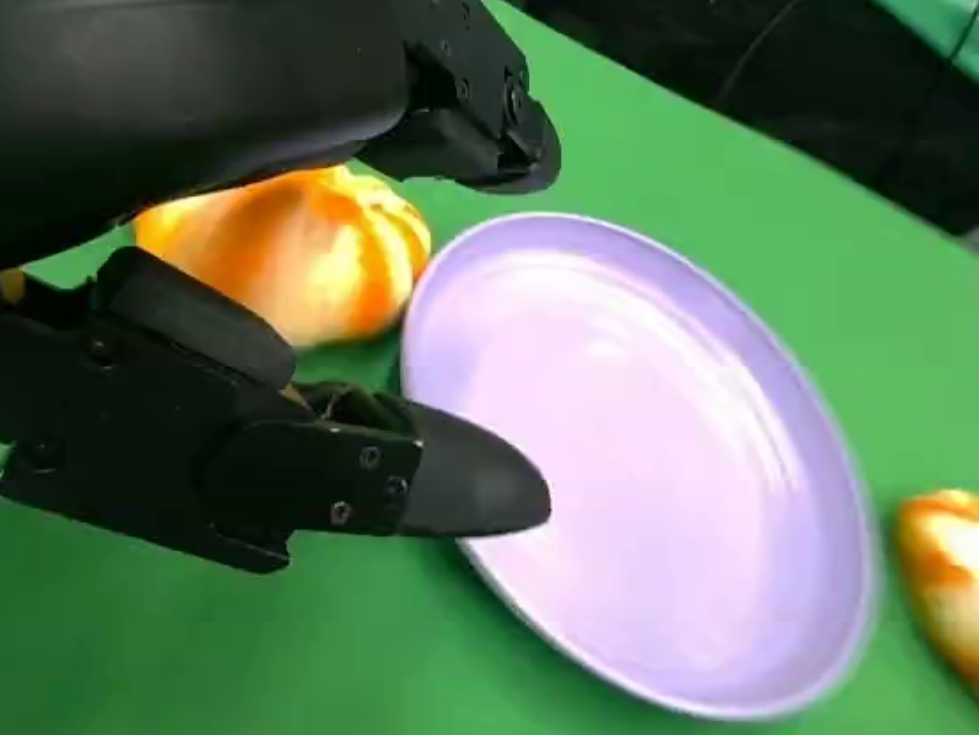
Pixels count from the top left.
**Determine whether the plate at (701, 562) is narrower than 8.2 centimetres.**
no

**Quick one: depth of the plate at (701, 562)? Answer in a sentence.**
The plate at (701, 562) sits about 26.0 centimetres away.

